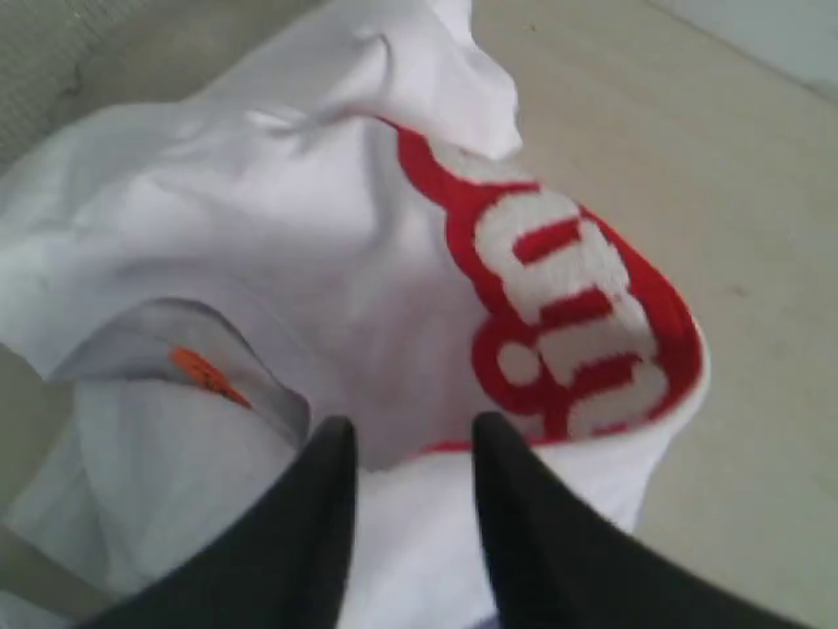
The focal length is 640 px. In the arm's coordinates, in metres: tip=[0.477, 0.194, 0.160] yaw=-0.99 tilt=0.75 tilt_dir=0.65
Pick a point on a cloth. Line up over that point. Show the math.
Cloth: pixel (394, 281)
Spot straight below the gripper: (431, 495)
Offset right in the image: about -0.017 m
Offset up in the image: about 0.094 m
Image right, in the arm's axes = (cos(yaw), sin(yaw)) = (cos(-0.99), sin(-0.99)) = (0.549, -0.836)
Image up, in the arm's axes = (-sin(yaw), cos(yaw)) = (0.836, 0.549)
Move = offset right * image right + offset up * image up = -0.017 * (0.549, -0.836) + 0.094 * (0.836, 0.549) = (0.069, 0.066) m
Target = tip + move = (0.477, 0.194) + (0.069, 0.066) = (0.546, 0.260) m
Length of the move = sqrt(0.069^2 + 0.066^2) = 0.095 m
Lined up already (within 0.02 m)? 0.095 >= 0.02, so no
